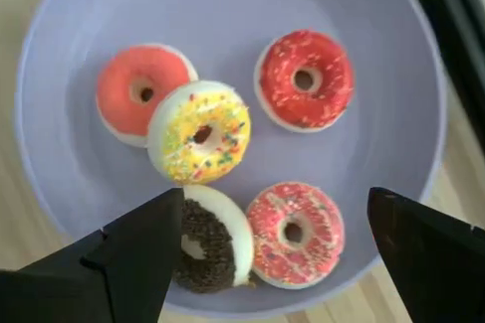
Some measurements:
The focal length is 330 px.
<question>Shift needed to aim at the lavender plate located at (225, 10), excluding any forward motion? Use a full sentence.</question>
<answer>Move 0.9 inches to the left and 2.5 inches up to align with the lavender plate located at (225, 10).</answer>
<question>2 inches forward along the gripper axis — would that still leave it short of the lavender plate located at (225, 10)?</question>
<answer>Yep</answer>
